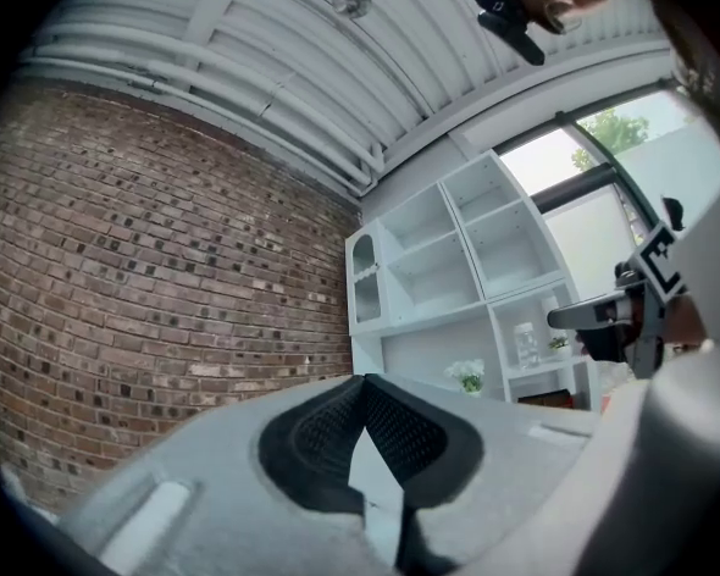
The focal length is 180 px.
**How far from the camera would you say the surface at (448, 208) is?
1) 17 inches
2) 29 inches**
2

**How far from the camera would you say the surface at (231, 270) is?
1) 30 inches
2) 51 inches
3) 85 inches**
1

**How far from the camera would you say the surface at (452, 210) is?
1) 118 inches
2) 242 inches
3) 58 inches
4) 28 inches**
4

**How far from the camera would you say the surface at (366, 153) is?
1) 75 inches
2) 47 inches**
2

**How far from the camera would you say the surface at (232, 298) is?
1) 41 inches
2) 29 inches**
2

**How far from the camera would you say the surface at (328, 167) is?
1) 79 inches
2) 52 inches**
2

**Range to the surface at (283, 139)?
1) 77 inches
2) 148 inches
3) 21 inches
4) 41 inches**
4

